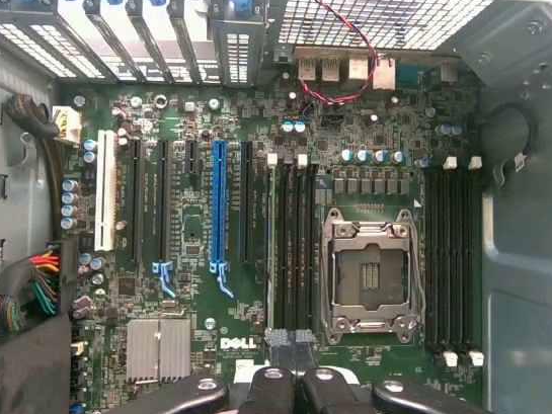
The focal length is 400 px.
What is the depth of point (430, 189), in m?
0.311
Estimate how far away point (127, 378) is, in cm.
28.1
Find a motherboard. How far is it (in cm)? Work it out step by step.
Pixel: (245, 220)
Edges: (80, 249), (480, 236)
Apparent span = sqrt((480 - 80)**2 + (249 - 236)**2) = 400 px
Actual span ~ 30.6 cm
Distance from the camera = focal length * actual span / apparent span = 400 * 30.6 / 400 = 30.6 cm
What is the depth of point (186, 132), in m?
0.302
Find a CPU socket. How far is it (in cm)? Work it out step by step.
Pixel: (371, 285)
Edges: (370, 222), (371, 332)
Apparent span = sqrt((371 - 370)**2 + (332 - 222)**2) = 110 px
Actual span ~ 8.3 cm
Distance from the camera = focal length * actual span / apparent span = 400 * 8.3 / 110 = 30.2 cm
